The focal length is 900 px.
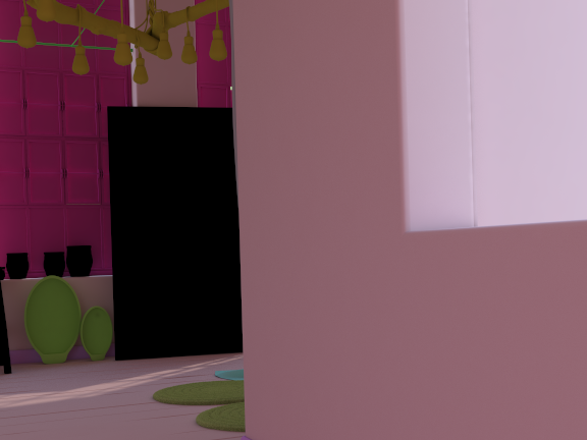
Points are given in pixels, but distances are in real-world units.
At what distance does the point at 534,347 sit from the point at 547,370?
0.21 feet

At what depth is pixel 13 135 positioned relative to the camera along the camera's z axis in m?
8.05

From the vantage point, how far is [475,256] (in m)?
2.17

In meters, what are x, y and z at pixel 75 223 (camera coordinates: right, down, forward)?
(-1.92, 0.04, 8.22)

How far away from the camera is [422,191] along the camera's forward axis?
2.53 m

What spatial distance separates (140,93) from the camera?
325 inches

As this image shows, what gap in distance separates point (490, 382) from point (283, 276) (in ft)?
4.41

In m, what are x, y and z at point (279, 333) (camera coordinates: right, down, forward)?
(-0.05, 0.43, 3.39)

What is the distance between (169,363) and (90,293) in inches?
44.1

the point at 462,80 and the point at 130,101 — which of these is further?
the point at 130,101

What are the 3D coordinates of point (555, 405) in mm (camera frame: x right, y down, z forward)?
(563, 399, 1888)

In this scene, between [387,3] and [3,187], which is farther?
[3,187]

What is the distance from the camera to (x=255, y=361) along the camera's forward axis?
365 cm

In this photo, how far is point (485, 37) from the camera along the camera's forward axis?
2.72 metres

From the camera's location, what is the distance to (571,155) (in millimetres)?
2829

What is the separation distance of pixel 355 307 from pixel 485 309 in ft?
2.35

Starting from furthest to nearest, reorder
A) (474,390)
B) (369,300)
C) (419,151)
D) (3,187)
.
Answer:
(3,187)
(369,300)
(419,151)
(474,390)

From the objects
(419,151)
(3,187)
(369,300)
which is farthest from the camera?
(3,187)

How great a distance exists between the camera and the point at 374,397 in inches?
105

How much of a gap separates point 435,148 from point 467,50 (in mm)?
309

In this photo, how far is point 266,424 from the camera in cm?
354

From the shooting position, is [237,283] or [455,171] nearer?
[455,171]

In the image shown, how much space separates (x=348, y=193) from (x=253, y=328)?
1.04m
